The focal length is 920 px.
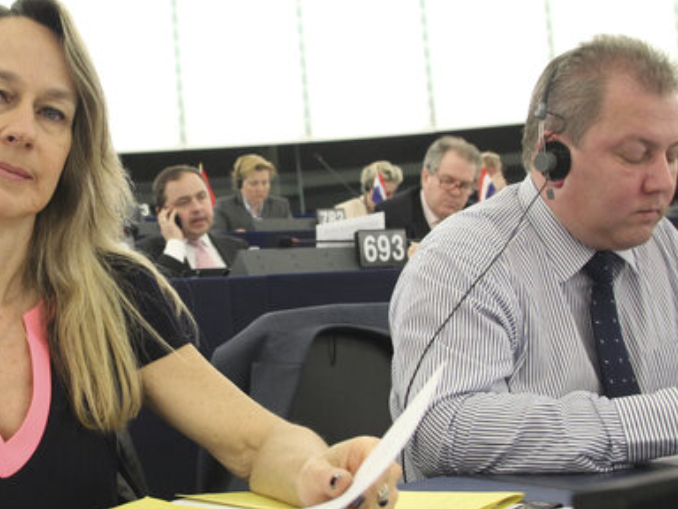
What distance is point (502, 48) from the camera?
9309 millimetres

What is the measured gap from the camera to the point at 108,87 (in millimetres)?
8577

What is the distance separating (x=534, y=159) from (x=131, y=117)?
776cm

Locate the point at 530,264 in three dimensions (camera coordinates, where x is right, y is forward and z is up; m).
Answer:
(0.30, 1.49, -0.02)

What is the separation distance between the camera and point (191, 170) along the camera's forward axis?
481cm

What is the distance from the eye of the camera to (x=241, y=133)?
29.9 feet

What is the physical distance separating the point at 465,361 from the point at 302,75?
26.6ft

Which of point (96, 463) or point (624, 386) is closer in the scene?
point (96, 463)

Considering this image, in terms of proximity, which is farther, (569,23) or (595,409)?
(569,23)

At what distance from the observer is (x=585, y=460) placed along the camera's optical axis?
1.17 metres

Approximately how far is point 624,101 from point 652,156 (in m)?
0.09

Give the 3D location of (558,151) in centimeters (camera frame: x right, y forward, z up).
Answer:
(35, 151, 16)

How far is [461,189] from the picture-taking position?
16.9ft

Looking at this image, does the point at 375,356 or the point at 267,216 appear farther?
the point at 267,216

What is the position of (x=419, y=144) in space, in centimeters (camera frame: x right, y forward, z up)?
(78, 929, 108)

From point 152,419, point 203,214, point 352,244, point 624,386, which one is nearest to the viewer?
point 624,386

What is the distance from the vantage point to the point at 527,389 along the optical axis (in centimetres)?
142

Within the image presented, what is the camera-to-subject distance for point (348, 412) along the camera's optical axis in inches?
64.5

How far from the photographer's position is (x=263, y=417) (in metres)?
1.14

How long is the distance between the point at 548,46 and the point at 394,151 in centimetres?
176

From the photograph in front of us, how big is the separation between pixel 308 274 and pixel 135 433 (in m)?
0.76

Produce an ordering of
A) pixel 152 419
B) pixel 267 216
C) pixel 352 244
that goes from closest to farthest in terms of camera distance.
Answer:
1. pixel 152 419
2. pixel 352 244
3. pixel 267 216

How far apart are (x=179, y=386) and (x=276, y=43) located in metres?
8.25
